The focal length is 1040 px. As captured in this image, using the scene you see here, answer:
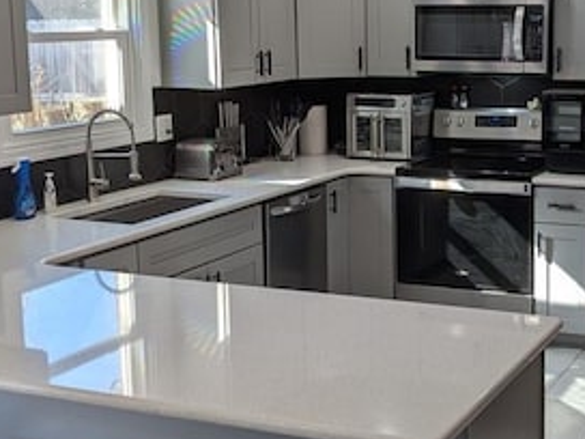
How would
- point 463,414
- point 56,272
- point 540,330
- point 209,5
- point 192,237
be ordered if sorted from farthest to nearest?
point 209,5 > point 192,237 > point 56,272 > point 540,330 > point 463,414

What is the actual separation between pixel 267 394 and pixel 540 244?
3.05 metres

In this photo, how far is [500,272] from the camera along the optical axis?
5.02 metres

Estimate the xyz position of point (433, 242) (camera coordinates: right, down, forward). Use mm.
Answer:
(702, 113, 5133)

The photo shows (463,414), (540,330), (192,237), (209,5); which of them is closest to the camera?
(463,414)

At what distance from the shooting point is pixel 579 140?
4912 millimetres

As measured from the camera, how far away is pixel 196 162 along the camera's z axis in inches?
191

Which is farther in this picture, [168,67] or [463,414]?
[168,67]

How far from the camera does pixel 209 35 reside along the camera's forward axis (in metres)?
4.75

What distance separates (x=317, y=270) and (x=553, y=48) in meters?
1.59

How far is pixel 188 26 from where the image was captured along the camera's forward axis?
477 cm

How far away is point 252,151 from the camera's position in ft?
18.2

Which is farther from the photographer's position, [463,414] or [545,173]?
[545,173]

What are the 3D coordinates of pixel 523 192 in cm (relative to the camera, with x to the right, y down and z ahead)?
(110, -13, 486)

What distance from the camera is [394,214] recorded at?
5175mm

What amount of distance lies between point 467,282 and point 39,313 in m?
2.82

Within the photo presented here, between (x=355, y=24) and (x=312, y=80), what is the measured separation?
53 centimetres

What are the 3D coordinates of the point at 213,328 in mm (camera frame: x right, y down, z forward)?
(-188, 262, 2561)

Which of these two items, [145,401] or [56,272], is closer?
[145,401]

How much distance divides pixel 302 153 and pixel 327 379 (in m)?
3.59

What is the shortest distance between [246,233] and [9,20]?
1.36m

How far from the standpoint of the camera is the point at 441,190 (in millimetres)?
5035

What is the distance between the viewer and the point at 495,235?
197 inches
